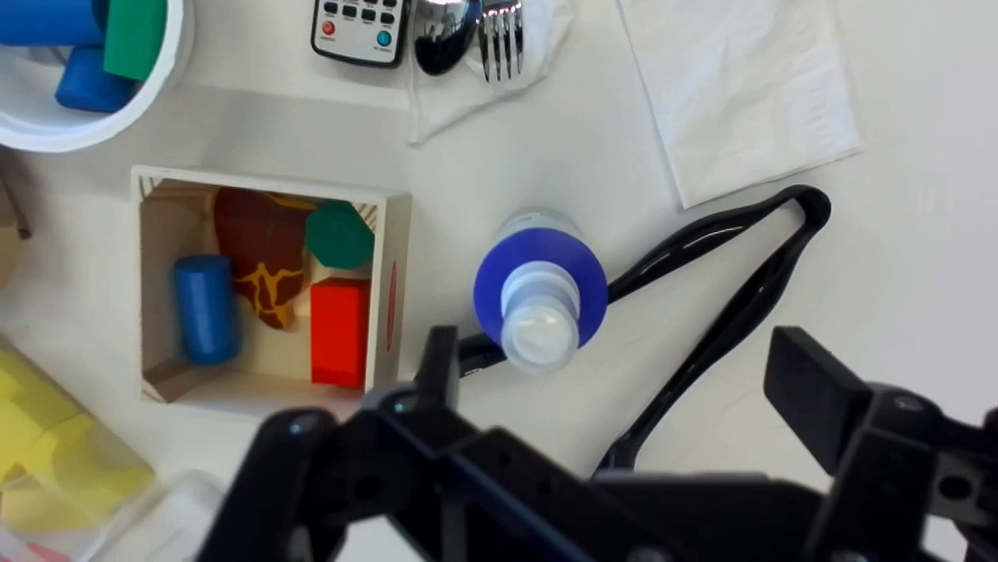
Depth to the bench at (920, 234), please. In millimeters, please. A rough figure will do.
342
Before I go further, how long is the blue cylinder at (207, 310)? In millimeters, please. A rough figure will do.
67
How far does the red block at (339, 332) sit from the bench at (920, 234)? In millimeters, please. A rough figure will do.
349
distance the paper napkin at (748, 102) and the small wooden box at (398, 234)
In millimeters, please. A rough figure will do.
215
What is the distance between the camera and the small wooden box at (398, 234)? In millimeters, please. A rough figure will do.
327
